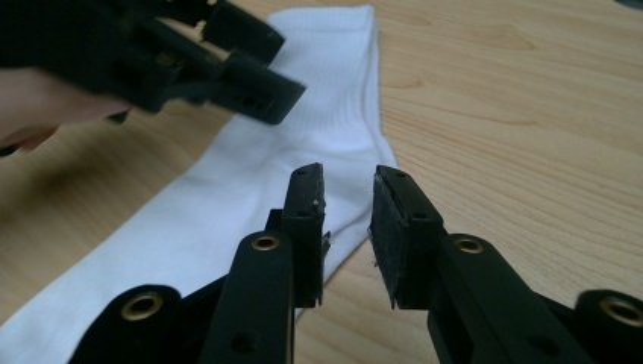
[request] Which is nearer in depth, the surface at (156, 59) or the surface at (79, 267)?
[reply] surface at (156, 59)
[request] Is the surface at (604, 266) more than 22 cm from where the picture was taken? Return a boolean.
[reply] false
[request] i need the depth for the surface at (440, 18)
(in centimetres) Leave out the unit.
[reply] 22.9
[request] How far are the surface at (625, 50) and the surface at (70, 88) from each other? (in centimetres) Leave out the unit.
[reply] 28.3
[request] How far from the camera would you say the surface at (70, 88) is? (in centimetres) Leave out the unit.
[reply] 11.8
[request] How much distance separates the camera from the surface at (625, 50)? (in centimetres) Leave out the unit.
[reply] 19.3
